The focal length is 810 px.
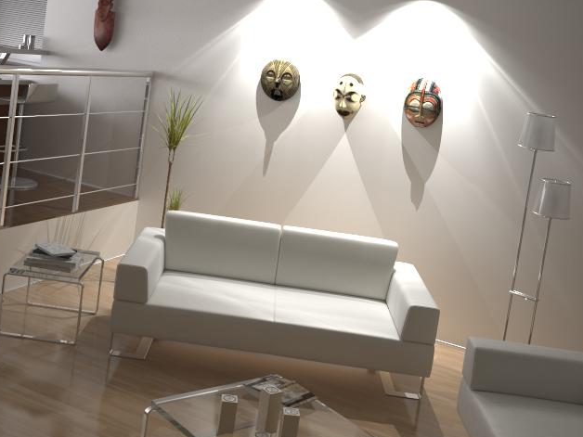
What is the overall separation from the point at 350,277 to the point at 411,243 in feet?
2.65

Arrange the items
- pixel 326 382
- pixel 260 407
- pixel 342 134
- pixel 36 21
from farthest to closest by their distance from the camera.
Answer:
pixel 36 21, pixel 342 134, pixel 326 382, pixel 260 407

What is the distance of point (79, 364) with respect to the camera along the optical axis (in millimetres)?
4535

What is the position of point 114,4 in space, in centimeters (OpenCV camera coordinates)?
(-145, -175, 647)

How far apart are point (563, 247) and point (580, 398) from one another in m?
1.49

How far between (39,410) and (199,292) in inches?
44.1

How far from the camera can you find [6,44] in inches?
283

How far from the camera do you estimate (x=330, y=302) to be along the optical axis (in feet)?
16.2

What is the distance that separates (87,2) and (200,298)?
3183 millimetres

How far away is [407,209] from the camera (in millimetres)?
5717

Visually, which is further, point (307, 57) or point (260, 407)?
point (307, 57)

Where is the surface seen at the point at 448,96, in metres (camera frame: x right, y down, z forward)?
(1.06, -0.82, 5.48)

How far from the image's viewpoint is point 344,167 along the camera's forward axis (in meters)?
5.86

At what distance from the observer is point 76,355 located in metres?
4.64

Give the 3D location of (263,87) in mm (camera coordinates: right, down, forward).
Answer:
(-210, -975, 6000)

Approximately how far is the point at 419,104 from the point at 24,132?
3.56m

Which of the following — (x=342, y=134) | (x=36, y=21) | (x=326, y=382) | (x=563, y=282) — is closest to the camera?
(x=326, y=382)

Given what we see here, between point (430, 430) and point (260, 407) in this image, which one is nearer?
point (260, 407)

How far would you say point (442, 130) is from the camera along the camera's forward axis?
218 inches

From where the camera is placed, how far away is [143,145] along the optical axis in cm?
653

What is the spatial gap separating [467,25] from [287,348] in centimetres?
245

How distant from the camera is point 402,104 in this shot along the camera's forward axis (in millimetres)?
5616

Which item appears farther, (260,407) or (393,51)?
(393,51)
